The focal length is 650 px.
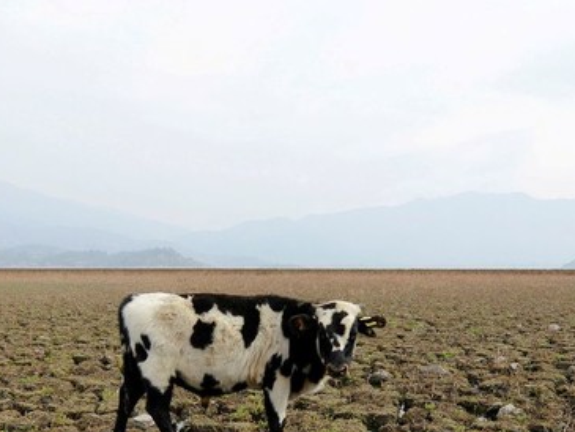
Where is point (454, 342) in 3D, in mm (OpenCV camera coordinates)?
(4351, 3502, 17343)

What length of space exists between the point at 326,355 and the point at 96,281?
49.2 meters

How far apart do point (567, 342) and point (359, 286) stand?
27.5 metres

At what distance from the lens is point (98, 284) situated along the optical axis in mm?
48402

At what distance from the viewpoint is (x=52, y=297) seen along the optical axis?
34.3 meters

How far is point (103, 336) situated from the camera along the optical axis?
18431 mm

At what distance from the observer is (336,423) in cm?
944

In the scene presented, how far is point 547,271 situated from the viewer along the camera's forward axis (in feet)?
226

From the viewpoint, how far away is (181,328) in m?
7.76

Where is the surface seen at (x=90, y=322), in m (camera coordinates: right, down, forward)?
(-6.88, 3.81, 21.92)

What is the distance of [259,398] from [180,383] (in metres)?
3.82

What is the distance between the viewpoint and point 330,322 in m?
7.88

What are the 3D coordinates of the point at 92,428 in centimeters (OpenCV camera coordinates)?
(-282, 308, 886)

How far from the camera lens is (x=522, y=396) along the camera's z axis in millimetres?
11254

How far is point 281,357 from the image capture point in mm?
7983
